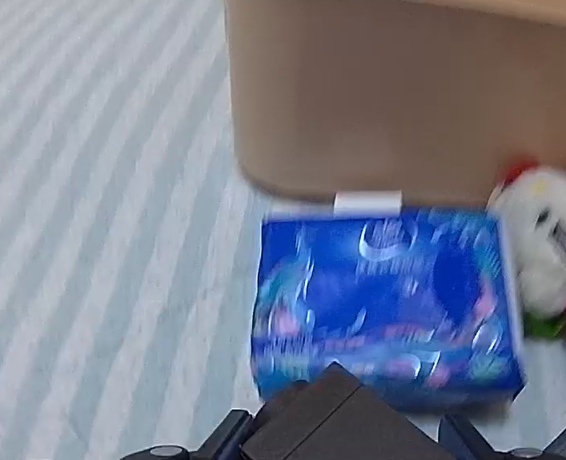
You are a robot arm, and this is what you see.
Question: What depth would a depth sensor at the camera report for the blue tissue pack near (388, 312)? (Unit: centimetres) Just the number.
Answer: 20

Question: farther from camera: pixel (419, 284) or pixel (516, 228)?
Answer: pixel (516, 228)

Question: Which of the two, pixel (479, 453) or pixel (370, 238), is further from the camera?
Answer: pixel (370, 238)

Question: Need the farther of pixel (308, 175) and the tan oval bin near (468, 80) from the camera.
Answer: pixel (308, 175)

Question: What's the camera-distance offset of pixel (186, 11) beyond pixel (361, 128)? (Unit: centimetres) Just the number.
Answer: 18

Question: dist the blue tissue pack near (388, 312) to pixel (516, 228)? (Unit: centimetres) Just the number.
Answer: 8

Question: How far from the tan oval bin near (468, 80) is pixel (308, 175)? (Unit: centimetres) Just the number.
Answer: 9

